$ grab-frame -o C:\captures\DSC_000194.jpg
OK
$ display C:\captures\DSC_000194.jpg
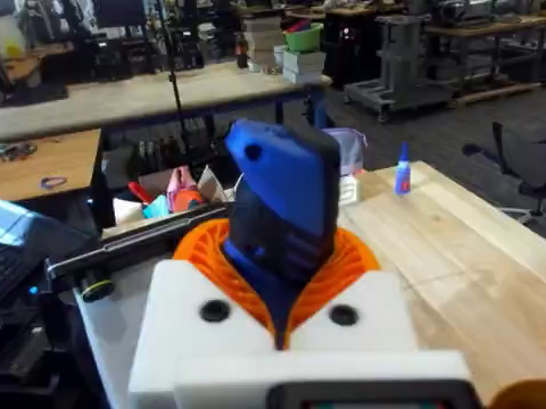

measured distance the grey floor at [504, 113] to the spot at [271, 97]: 8.2 feet
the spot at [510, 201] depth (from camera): 7.7 feet
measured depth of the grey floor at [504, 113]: 11.6 feet
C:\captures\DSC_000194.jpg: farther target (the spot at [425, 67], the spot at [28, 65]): the spot at [425, 67]
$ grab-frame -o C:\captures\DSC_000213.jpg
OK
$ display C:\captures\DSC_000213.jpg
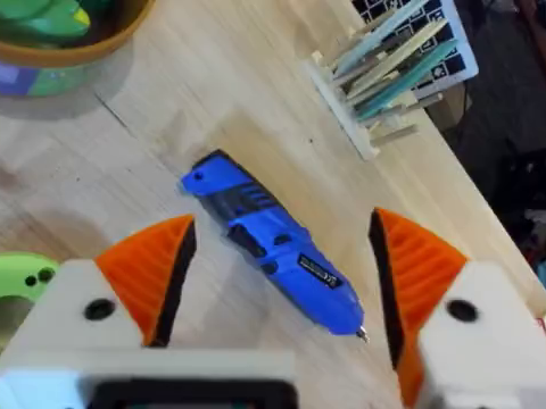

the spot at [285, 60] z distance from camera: 1.3 feet
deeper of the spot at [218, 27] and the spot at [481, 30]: the spot at [481, 30]
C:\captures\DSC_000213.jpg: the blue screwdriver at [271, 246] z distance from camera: 1.1 feet
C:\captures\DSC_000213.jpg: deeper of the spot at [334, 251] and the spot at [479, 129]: the spot at [479, 129]
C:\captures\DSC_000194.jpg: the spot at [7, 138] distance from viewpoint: 5.4 feet
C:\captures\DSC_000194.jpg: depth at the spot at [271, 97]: 6.6 feet
